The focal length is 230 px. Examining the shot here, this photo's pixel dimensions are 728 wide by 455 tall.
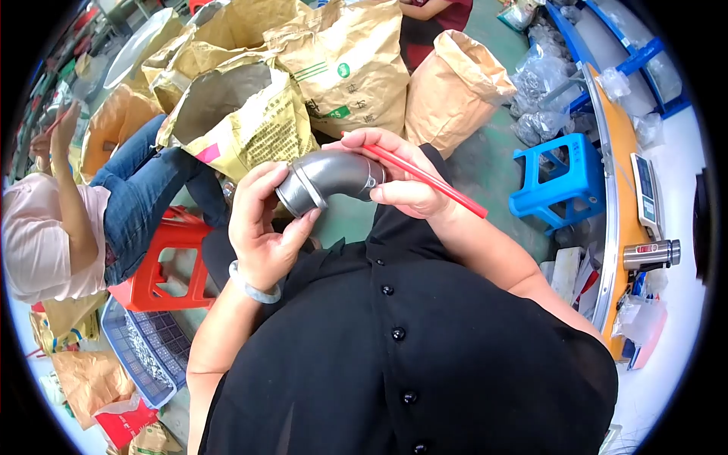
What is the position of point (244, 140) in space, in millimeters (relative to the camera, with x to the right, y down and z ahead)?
(-243, -190, 440)

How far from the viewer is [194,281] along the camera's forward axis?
696 mm

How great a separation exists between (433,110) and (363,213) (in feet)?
1.657

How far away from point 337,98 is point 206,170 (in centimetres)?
42.9

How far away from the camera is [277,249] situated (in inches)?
8.03

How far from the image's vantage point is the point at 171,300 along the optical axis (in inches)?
27.57

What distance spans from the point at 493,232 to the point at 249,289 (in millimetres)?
294

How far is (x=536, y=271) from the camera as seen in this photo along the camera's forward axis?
0.259 m

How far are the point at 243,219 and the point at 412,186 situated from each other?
154 mm

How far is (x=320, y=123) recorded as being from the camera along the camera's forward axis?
738mm

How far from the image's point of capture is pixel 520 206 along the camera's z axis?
0.960 m

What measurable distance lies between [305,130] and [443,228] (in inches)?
18.92

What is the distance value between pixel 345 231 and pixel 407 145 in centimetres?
73.4

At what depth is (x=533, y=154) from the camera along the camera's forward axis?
2.802 ft

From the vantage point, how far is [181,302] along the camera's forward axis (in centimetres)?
69.9

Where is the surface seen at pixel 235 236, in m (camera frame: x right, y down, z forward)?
(-0.105, 0.008, 0.184)

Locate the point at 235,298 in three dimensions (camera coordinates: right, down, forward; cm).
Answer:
(-13.0, 7.7, 22.0)

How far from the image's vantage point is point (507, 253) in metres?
0.254
